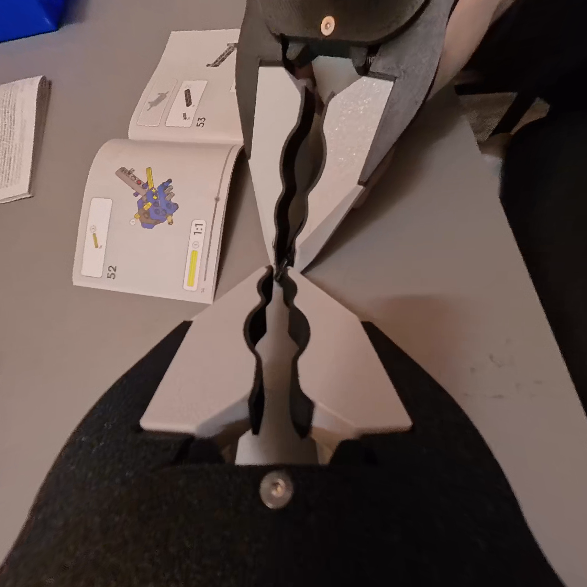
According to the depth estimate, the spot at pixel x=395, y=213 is 188mm from the camera.
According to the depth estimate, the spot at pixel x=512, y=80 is 216mm from the camera.
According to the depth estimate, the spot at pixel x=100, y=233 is 185mm from the camera.
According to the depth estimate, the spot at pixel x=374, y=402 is 71mm from the camera.
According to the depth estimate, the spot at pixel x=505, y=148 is 279mm from the camera.
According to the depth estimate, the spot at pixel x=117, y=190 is 187mm from the camera.
